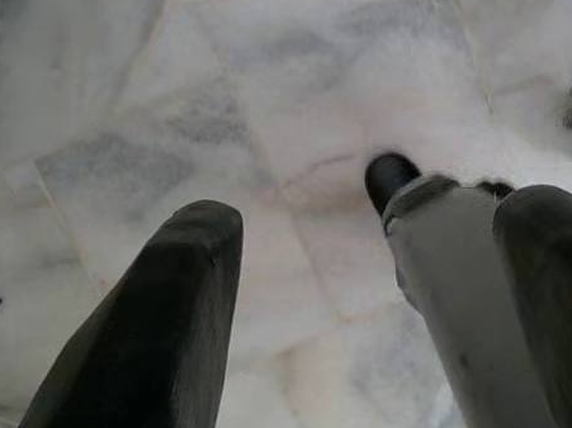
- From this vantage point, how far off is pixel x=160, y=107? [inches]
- 24.1 in
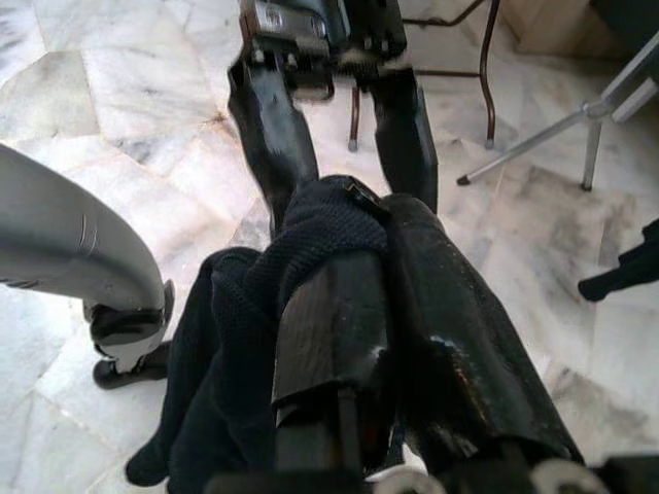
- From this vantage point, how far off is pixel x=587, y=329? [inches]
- 40.3 in
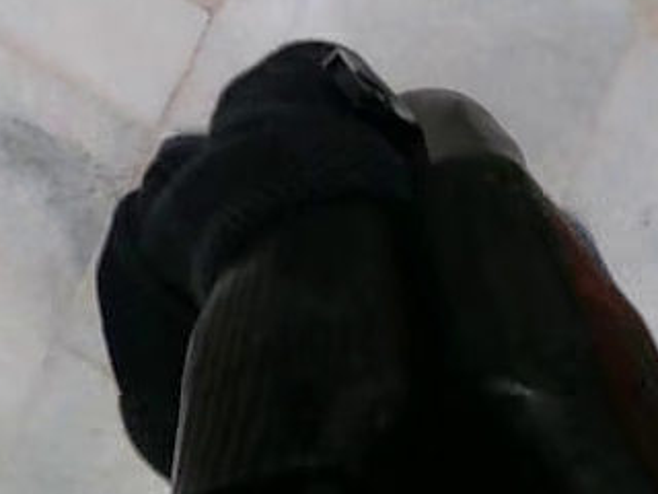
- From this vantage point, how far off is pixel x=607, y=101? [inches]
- 26.6 in
